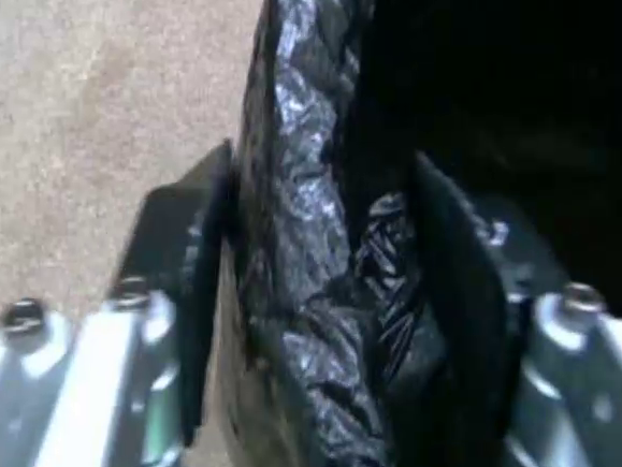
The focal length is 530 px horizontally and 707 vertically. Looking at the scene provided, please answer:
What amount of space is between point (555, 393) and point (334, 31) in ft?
0.203

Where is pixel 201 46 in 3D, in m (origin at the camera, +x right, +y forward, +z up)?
(-0.082, 0.384, 0.106)

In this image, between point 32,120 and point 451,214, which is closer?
point 451,214

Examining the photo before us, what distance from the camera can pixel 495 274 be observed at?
0.088 metres

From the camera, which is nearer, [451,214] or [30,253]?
[451,214]

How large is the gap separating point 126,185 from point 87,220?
0.101 ft

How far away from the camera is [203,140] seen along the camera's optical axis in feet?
1.199

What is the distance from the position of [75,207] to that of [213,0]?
0.157 m

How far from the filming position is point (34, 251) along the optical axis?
0.329 meters

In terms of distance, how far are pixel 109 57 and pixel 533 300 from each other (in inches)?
14.04

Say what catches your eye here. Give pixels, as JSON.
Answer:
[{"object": "glossy black bag", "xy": [312, 158]}]

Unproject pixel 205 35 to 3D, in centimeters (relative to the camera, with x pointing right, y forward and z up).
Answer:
(-8.0, 38.6, 11.2)

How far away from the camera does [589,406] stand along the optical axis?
0.247 ft

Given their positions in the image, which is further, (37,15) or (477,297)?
(37,15)

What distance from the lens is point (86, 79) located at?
364 millimetres

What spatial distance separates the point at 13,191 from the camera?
336mm

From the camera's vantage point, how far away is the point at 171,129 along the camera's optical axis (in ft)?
1.197

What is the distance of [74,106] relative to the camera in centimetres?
35.8
